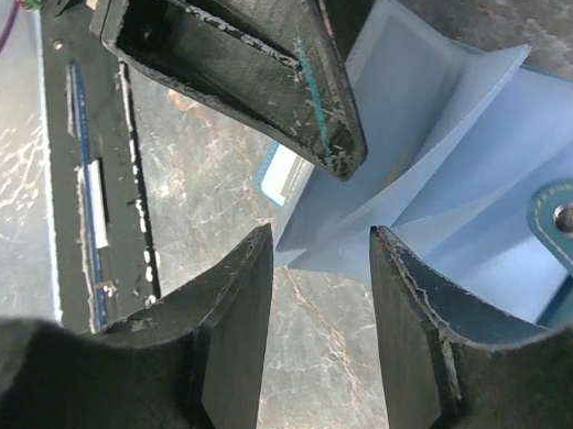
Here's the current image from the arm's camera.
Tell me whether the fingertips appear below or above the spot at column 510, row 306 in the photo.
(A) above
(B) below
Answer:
A
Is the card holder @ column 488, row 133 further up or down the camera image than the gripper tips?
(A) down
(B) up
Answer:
B
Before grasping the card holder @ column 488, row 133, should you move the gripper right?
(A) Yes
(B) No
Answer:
A
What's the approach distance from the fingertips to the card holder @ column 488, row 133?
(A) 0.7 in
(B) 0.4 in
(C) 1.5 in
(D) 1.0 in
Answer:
C
